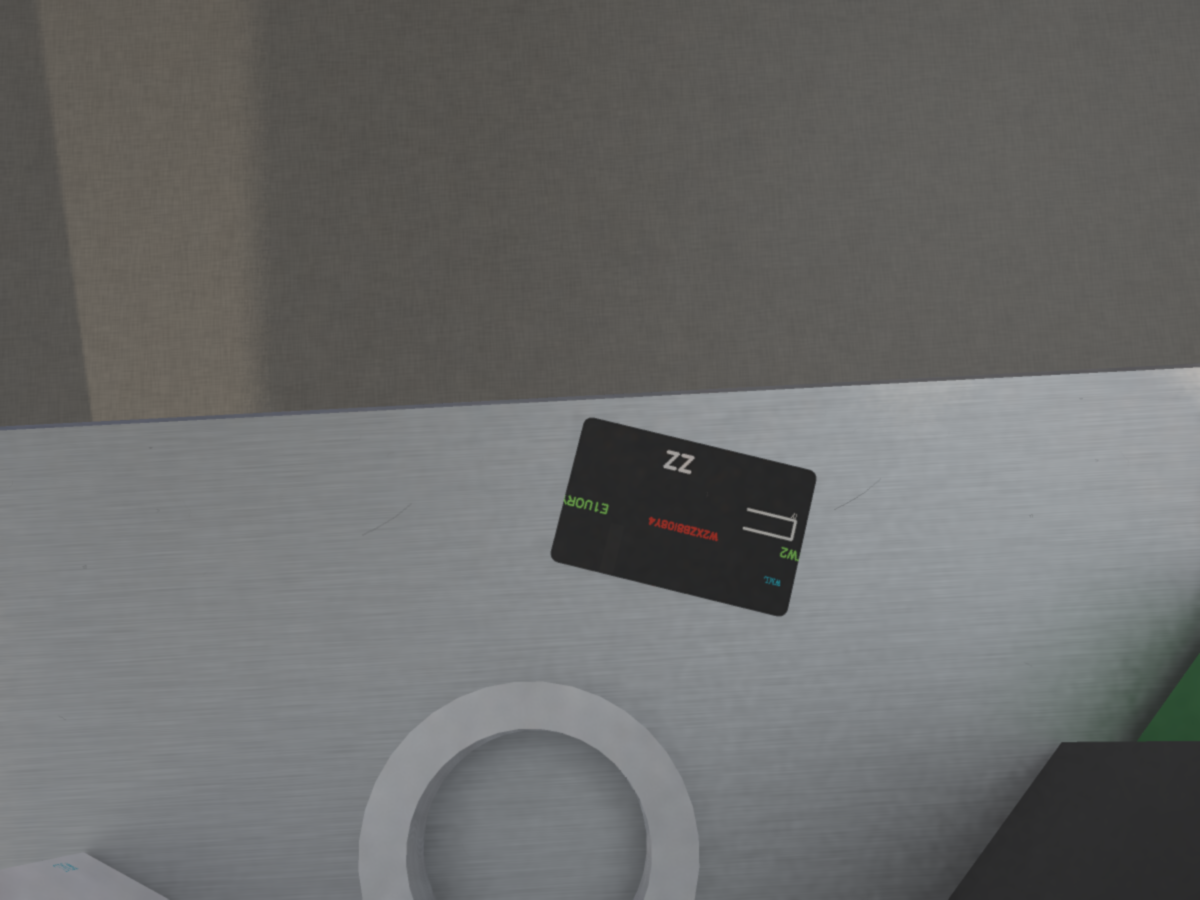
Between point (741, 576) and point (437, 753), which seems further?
point (741, 576)

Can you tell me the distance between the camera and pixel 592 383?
1.46 metres

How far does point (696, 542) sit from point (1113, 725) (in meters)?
0.16

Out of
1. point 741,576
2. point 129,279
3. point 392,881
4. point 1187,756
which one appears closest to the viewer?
point 1187,756

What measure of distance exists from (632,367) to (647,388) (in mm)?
26

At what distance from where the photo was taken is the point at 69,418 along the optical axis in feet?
4.75

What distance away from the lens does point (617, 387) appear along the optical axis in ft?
4.78

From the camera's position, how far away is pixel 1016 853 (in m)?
0.46

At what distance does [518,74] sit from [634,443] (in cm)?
107.6

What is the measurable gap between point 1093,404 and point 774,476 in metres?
0.12

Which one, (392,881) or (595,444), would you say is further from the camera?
(595,444)

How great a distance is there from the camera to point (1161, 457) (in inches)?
20.64

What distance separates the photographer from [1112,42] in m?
1.53

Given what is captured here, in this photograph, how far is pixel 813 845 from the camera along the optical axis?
0.50 m

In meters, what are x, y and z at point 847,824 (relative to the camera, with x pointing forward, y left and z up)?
(0.499, -0.085, -0.128)

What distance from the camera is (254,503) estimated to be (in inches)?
20.48

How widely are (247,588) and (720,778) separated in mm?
178

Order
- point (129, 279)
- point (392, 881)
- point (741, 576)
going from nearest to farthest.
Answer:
point (392, 881), point (741, 576), point (129, 279)

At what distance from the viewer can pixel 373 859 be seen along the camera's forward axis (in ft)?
1.48

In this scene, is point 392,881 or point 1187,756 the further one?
point 392,881

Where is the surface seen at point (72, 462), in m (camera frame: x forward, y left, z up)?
(0.523, 0.189, -0.004)

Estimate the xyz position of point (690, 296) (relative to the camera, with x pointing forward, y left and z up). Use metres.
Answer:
(1.474, -0.091, 0.155)

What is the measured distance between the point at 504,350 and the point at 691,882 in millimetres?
1048
